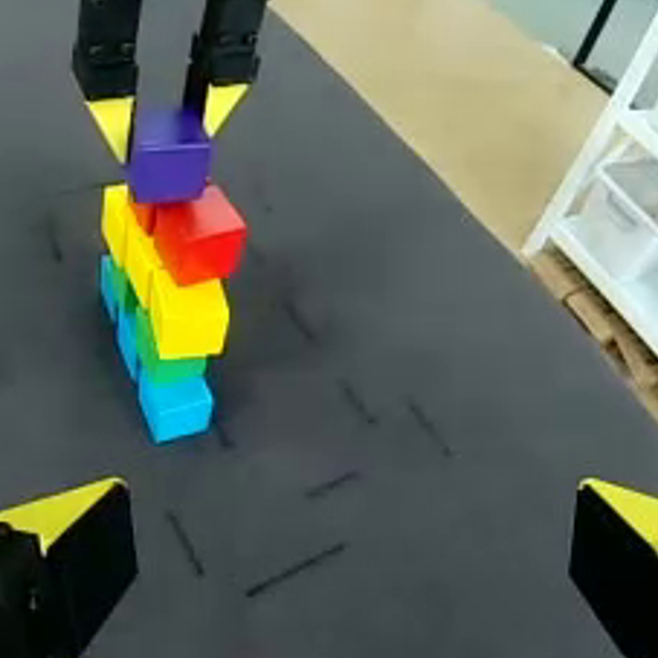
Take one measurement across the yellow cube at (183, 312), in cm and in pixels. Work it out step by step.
Real size ~ 3.4 cm
Edge pixels: (153, 315), (228, 309)
Apparent size = sqrt((228 - 153)**2 + (315 - 309)**2) = 75 px
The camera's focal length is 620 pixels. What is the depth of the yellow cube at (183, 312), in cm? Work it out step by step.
Depth = focal length * real size / apparent size = 620 * 3.4 / 75 = 28.1 cm
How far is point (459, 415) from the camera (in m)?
0.378
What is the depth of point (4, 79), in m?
0.474
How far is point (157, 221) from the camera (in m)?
0.266
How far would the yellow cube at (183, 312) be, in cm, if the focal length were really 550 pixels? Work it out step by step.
Depth = focal length * real size / apparent size = 550 * 3.4 / 75 = 24.9 cm
